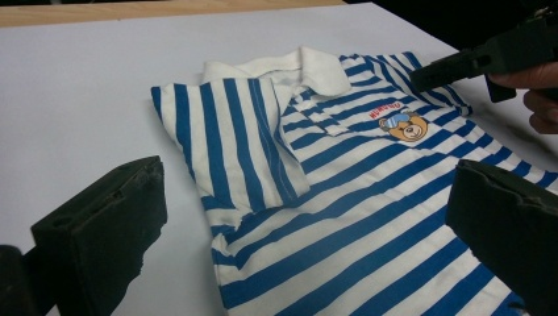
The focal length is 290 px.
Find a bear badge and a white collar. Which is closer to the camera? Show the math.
Bear badge: pixel (403, 124), depth: about 24.5 cm
White collar: pixel (316, 65), depth: about 27.5 cm
Comparison: 24.5 < 27.5
Closer: bear badge
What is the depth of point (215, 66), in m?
0.23
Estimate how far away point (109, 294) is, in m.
0.06
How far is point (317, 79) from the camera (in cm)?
25.9
